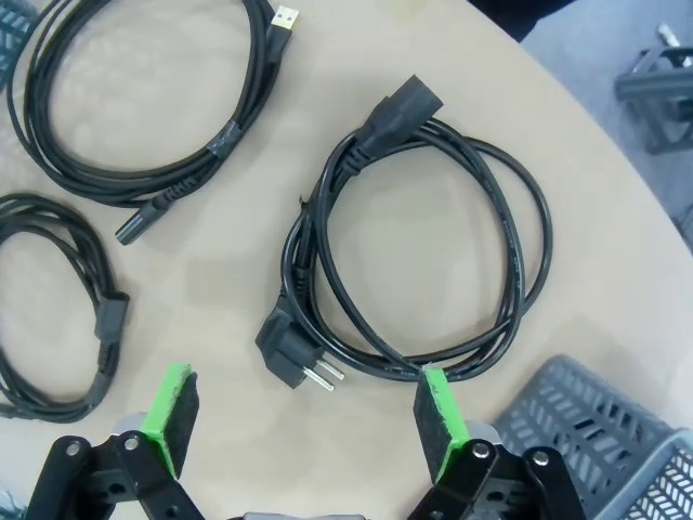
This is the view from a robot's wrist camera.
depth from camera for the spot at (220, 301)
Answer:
0.230 metres, roughly.
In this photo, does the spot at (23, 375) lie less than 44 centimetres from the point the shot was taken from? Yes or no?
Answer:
yes
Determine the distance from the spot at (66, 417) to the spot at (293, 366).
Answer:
Roughly 0.191 metres.
